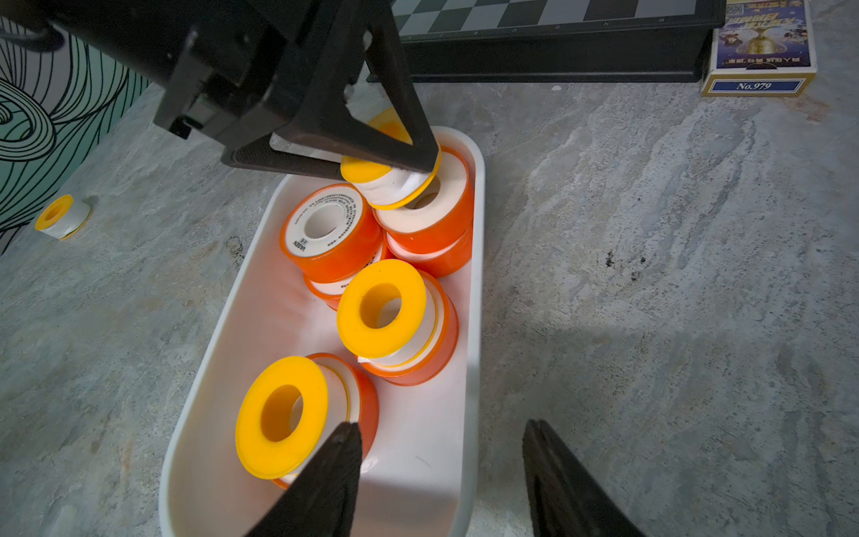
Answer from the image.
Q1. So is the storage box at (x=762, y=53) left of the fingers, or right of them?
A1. right

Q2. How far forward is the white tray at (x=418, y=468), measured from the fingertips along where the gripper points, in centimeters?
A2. 4.6 cm

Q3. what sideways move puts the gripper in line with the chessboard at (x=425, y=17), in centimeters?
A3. 1.7 cm to the left

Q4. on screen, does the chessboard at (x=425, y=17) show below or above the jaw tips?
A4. above

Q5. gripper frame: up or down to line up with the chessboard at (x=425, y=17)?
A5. up

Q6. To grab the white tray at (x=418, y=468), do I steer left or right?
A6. left

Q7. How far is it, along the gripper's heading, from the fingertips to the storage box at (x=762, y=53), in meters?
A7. 0.209 m

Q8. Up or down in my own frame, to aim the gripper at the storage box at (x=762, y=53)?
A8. up

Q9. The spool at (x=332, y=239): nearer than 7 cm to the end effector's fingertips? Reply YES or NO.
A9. NO

